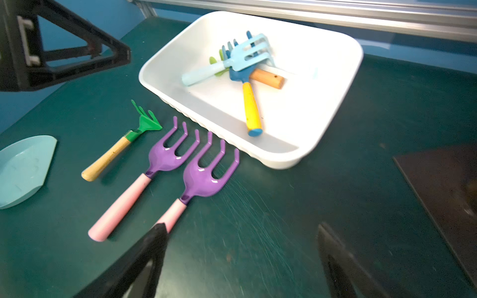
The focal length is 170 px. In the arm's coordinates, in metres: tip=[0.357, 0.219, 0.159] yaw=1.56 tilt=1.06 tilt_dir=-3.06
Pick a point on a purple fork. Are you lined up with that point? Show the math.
Purple fork: pixel (164, 160)
Going straight down, the gripper lands at: (256, 251)
Offset right in the image ~ -0.156 m
Offset up in the image ~ 0.129 m
Image right, in the arm's axes = (cos(yaw), sin(yaw)) = (cos(1.56), sin(1.56)) = (0.011, 1.000)
Image up, in the arm's axes = (-sin(yaw), cos(yaw)) = (-1.000, 0.011)
Move = offset right * image right + offset up * image up = -0.156 * (0.011, 1.000) + 0.129 * (-1.000, 0.011) = (-0.131, -0.155) m
New position = tip + move = (0.357, 0.219) + (-0.131, -0.155) = (0.226, 0.064) m
Length of the move = sqrt((-0.131)**2 + (-0.155)**2) = 0.203 m
Lined up (within 0.02 m)? 0.203 >= 0.02, so no
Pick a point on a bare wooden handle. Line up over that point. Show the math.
Bare wooden handle: pixel (90, 174)
Going straight down, the gripper lands at: (256, 251)
Offset right in the image ~ -0.285 m
Offset up in the image ~ 0.107 m
Image right, in the arm's axes = (cos(yaw), sin(yaw)) = (cos(1.56), sin(1.56)) = (0.011, 1.000)
Image up, in the arm's axes = (-sin(yaw), cos(yaw)) = (-1.000, 0.011)
Move = offset right * image right + offset up * image up = -0.285 * (0.011, 1.000) + 0.107 * (-1.000, 0.011) = (-0.110, -0.284) m
New position = tip + move = (0.357, 0.219) + (-0.110, -0.284) = (0.247, -0.065) m
Length of the move = sqrt((-0.110)**2 + (-0.284)**2) = 0.305 m
Lined up already (within 0.02 m)? 0.305 >= 0.02, so no
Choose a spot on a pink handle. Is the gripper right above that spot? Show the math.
Pink handle: pixel (100, 231)
Going straight down, the gripper lands at: (256, 251)
Offset right in the image ~ -0.225 m
Offset up in the image ~ 0.023 m
Image right, in the arm's axes = (cos(yaw), sin(yaw)) = (cos(1.56), sin(1.56)) = (0.011, 1.000)
Image up, in the arm's axes = (-sin(yaw), cos(yaw)) = (-1.000, 0.011)
Move = offset right * image right + offset up * image up = -0.225 * (0.011, 1.000) + 0.023 * (-1.000, 0.011) = (-0.025, -0.225) m
New position = tip + move = (0.357, 0.219) + (-0.025, -0.225) = (0.332, -0.006) m
Length of the move = sqrt((-0.025)**2 + (-0.225)**2) = 0.226 m
Lined up (within 0.02 m)? 0.226 >= 0.02, so no
